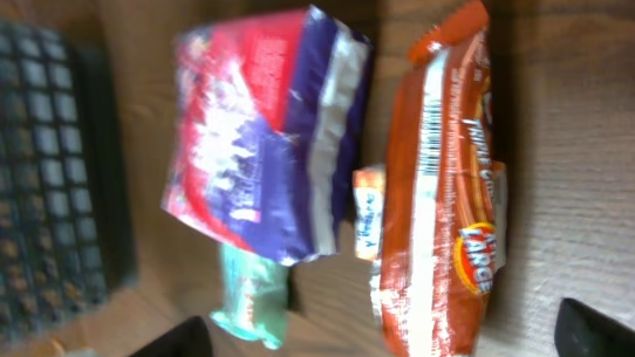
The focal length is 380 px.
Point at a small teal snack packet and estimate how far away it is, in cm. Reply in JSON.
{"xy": [251, 318], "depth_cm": 27.2}
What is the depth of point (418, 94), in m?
0.16
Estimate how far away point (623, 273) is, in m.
0.15
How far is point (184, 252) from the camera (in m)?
0.42
